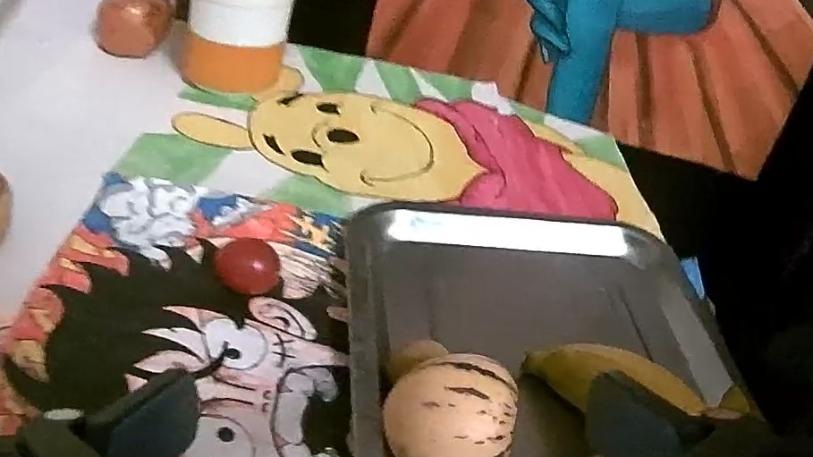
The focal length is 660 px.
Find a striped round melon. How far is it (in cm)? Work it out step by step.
Position in the image: (450, 420)
Edge pixels: (383, 405), (514, 433)
Apparent span = √((514 - 383)² + (433 - 405)²) = 134 px
Real span ≈ 5.0 cm
Depth = focal length · real span / apparent span = 660 · 5.0 / 134 = 24.6 cm
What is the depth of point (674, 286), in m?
0.374
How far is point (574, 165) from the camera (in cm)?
53.7
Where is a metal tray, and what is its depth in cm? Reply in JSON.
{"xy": [664, 304], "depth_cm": 37.1}
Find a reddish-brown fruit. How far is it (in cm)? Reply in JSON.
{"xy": [132, 20], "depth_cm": 49.6}
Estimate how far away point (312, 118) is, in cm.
50.2
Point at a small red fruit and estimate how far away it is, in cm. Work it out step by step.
Position in the image: (249, 266)
Edge pixels: (214, 266), (280, 266)
Apparent span = 280 - 214 = 66 px
Real span ≈ 3.3 cm
Depth = focal length · real span / apparent span = 660 · 3.3 / 66 = 33.0 cm
